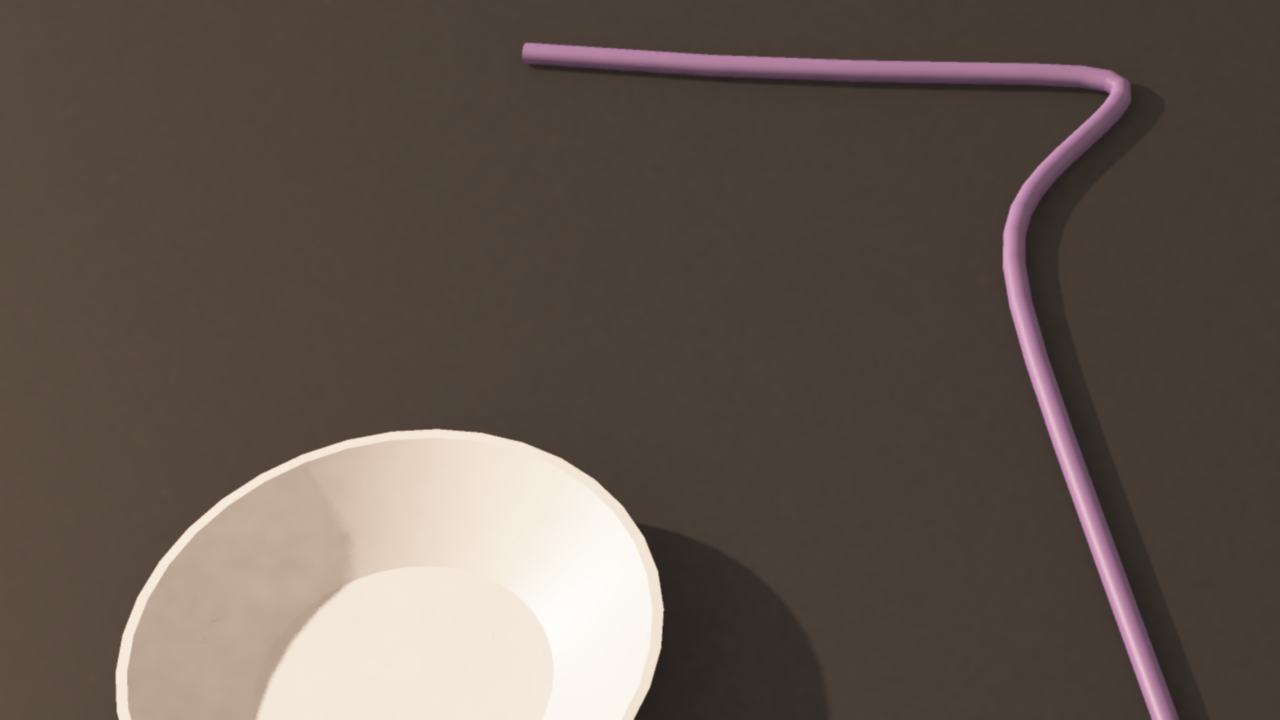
What's the depth to the spot at pixel 402,448? Measure in inches. Leave out the unit.
42.1
So how far away from us is the spot at pixel 982,567 in this picture? Measure in inches. Leave out the unit.
41.0
From where this photo was taken, how far away is the spot at pixel 1155,182? Measure in inches. Leave out the unit.
44.4
How far would I have to move to get from the spot at pixel 807,562 to the spot at pixel 982,567 in a straight line? Measure in inches. Leave out the unit.
1.9
The spot at pixel 1155,182 from the spot at pixel 402,448, distance? Measure in inches. Leave out the unit.
9.4
From where this photo was taken, how far away is the spot at pixel 720,321? Measure in inches. Leave out the unit.
43.9
Guess how far the spot at pixel 458,661 is from the lens. Measure in inches. Leave out the unit.
41.0
Find out if the spot at pixel 484,551 is farther than 30 in from the camera
Write 1 for yes and 0 for no.
1
